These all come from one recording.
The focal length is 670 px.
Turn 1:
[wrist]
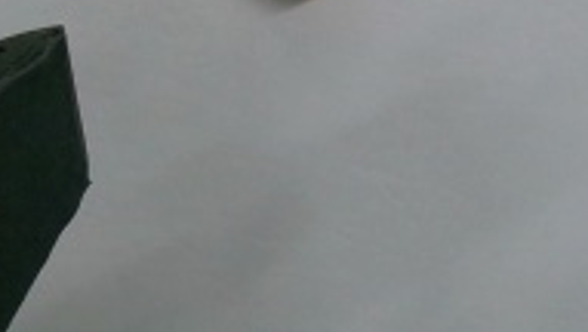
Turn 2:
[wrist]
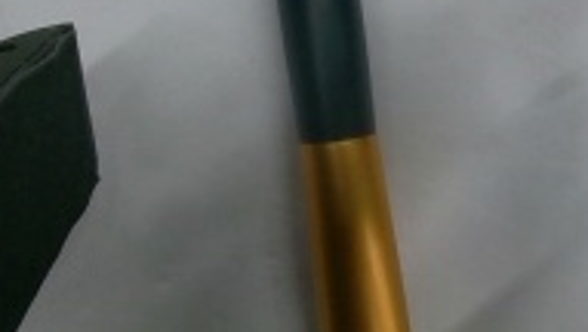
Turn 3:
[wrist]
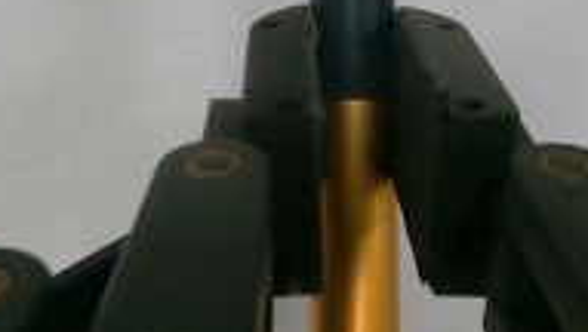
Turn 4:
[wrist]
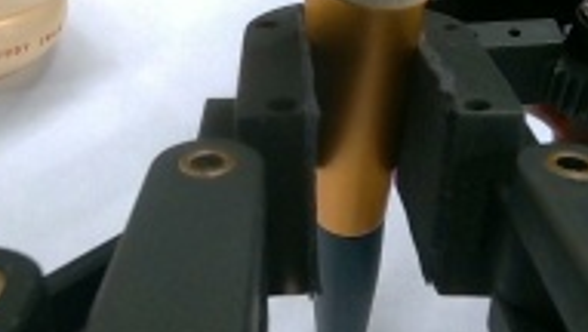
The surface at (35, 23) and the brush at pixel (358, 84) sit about 211 millimetres from each other.
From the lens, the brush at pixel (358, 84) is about 101 millimetres away.
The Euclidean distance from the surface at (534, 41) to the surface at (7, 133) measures 203 millimetres.
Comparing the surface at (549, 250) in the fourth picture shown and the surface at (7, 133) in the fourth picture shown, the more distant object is the surface at (7, 133) in the fourth picture shown.
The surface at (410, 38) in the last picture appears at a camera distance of 99 millimetres.
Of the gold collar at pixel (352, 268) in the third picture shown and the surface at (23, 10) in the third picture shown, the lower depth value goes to the gold collar at pixel (352, 268) in the third picture shown.
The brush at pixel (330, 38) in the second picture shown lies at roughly 105 millimetres from the camera.
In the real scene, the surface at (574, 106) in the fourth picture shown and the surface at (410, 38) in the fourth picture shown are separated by 90 millimetres, point to point.
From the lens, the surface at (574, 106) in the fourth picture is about 170 millimetres away.
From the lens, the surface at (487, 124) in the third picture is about 82 millimetres away.
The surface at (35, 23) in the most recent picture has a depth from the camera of 271 millimetres.
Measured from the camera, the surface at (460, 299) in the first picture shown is 144 millimetres away.
